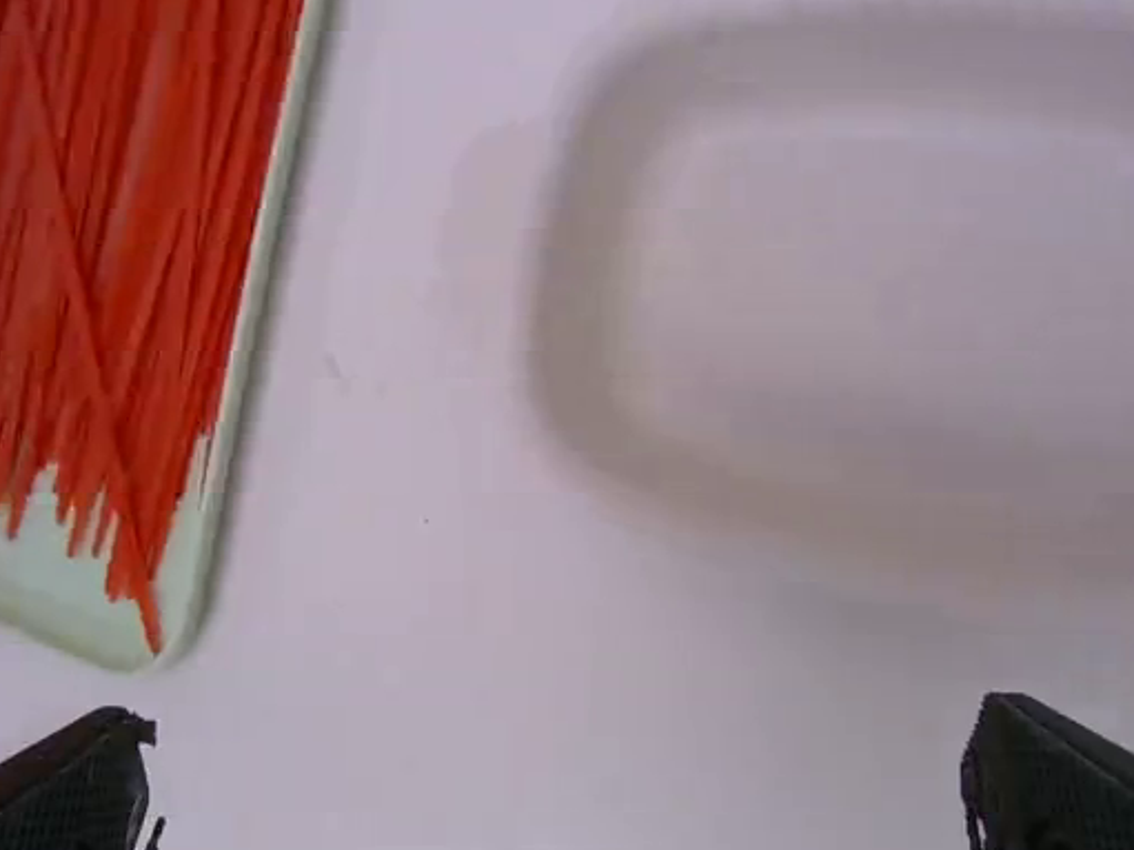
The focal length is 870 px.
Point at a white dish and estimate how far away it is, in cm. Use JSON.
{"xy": [886, 314], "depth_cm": 24.2}
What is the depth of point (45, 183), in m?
0.332
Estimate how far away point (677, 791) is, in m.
0.263
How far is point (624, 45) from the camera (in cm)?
26.8
